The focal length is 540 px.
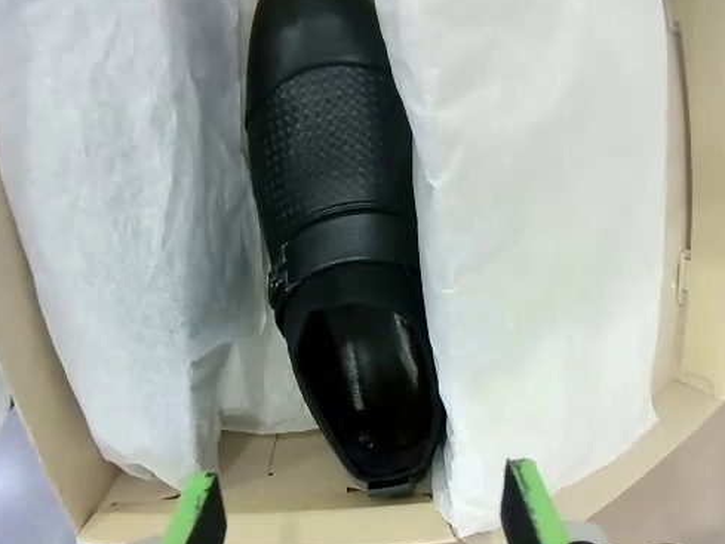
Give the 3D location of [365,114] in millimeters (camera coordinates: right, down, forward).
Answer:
(2, -52, 174)

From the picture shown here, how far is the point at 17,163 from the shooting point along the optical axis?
186mm

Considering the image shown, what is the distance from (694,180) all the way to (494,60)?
0.608 ft

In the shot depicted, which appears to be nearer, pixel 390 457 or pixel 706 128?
pixel 390 457

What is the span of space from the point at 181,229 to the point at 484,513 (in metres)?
0.17

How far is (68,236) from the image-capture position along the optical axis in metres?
0.19

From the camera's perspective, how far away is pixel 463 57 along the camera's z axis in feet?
0.50

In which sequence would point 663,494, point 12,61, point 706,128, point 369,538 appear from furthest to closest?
point 663,494 → point 706,128 → point 369,538 → point 12,61

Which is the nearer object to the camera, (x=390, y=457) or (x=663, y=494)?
(x=390, y=457)

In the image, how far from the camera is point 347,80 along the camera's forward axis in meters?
0.17

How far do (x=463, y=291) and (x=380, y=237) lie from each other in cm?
3.2

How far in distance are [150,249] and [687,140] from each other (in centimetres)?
28.1

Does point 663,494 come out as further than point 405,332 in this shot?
Yes

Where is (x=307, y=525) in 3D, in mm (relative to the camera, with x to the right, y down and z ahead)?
(-23, 112, 220)

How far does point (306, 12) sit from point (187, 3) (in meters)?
0.05

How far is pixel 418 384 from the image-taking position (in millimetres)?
187

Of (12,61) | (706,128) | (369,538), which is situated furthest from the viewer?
(706,128)

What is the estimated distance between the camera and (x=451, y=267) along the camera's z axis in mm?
174

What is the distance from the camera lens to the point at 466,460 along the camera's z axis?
19.4 centimetres

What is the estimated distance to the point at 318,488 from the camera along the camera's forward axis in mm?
240

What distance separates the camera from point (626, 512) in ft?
1.09

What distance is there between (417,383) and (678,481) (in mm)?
272

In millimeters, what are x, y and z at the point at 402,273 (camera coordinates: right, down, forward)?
(13, 0, 180)
